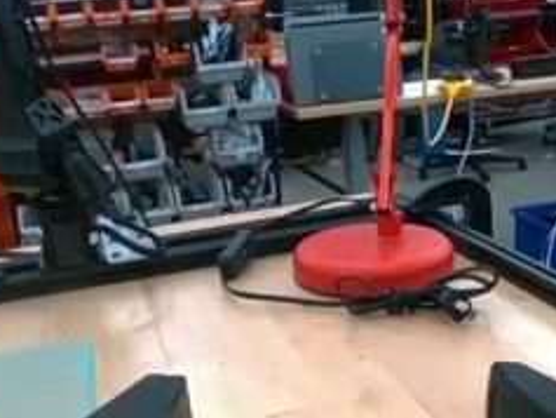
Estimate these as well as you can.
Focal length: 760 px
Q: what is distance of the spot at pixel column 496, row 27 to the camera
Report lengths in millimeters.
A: approximately 2886 millimeters
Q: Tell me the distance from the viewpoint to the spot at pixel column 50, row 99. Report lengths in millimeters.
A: approximately 690 millimeters
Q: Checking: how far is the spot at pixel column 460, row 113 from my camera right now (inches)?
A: approximately 116.8 inches
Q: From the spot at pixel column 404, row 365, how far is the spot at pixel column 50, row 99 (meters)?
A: approximately 0.397 meters
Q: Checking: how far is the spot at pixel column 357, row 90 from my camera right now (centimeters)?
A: approximately 232.9 centimeters
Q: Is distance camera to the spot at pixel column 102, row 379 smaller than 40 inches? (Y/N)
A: Y
